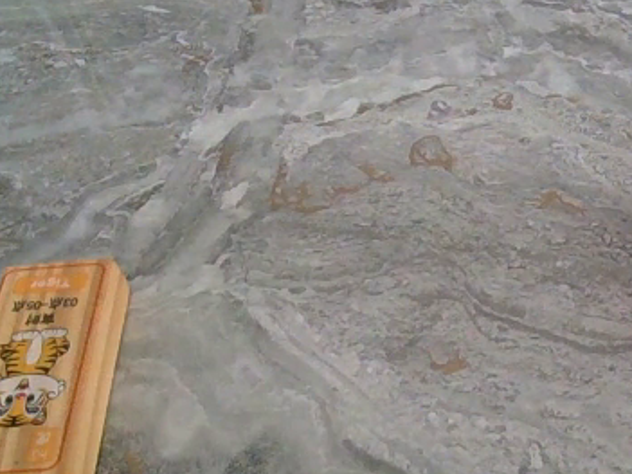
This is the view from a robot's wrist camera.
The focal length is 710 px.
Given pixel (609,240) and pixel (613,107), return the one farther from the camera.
pixel (613,107)

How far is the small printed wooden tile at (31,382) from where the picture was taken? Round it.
roughly 17 centimetres

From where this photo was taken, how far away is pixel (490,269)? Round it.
roughly 19 centimetres

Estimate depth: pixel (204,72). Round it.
roughly 26 centimetres

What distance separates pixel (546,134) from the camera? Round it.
roughly 22 centimetres

